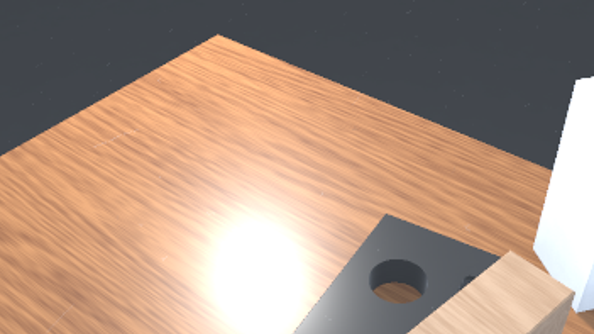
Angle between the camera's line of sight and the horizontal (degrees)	39°
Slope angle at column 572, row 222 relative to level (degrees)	90°
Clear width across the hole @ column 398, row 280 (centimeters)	3.6 cm
